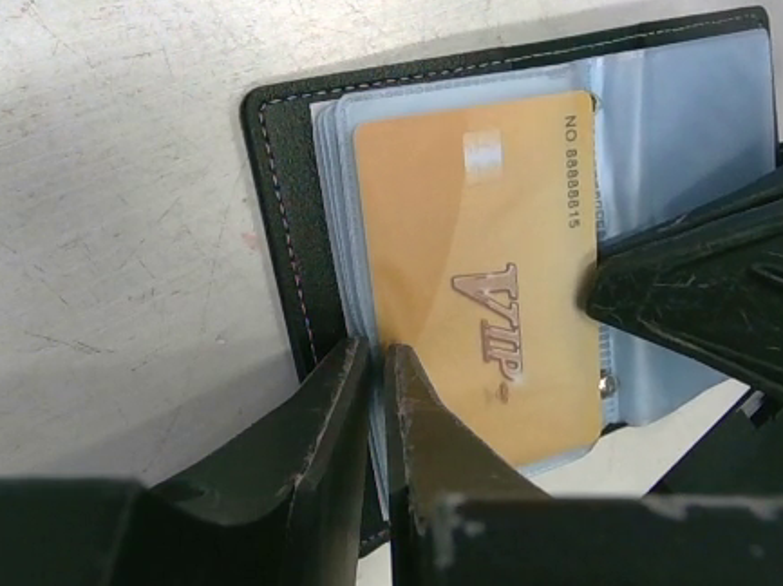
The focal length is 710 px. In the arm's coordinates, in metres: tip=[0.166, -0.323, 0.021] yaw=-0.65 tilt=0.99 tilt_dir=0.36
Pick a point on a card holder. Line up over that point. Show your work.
Card holder: pixel (277, 113)
Going straight down, the gripper lands at: (355, 351)
Gap right in the picture ≈ -0.020 m
Gap up in the picture ≈ 0.050 m
Picture right, in the arm's axes = (cos(yaw), sin(yaw)) = (cos(-0.65), sin(-0.65)) = (0.796, -0.605)
Picture up, in the arm's axes = (-sin(yaw), cos(yaw)) = (0.605, 0.796)
Move = gap right * picture right + gap up * picture up = -0.020 * (0.796, -0.605) + 0.050 * (0.605, 0.796) = (0.014, 0.052) m
Target = tip + move = (0.166, -0.323) + (0.014, 0.052) = (0.180, -0.271) m
Length of the move = sqrt(0.014^2 + 0.052^2) = 0.054 m
Lined up already (within 0.02 m)? 0.054 >= 0.02, so no
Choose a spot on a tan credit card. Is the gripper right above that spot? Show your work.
Tan credit card: pixel (478, 196)
Going straight down, the gripper lands at: (355, 351)
Gap right in the picture ≈ 0.022 m
Gap up in the picture ≈ 0.034 m
Picture right, in the arm's axes = (cos(yaw), sin(yaw)) = (cos(-0.65), sin(-0.65)) = (0.796, -0.605)
Picture up, in the arm's axes = (-sin(yaw), cos(yaw)) = (0.605, 0.796)
Move = gap right * picture right + gap up * picture up = 0.022 * (0.796, -0.605) + 0.034 * (0.605, 0.796) = (0.038, 0.014) m
Target = tip + move = (0.166, -0.323) + (0.038, 0.014) = (0.204, -0.309) m
Length of the move = sqrt(0.038^2 + 0.014^2) = 0.040 m
Lined up (within 0.02 m)? 0.040 >= 0.02, so no
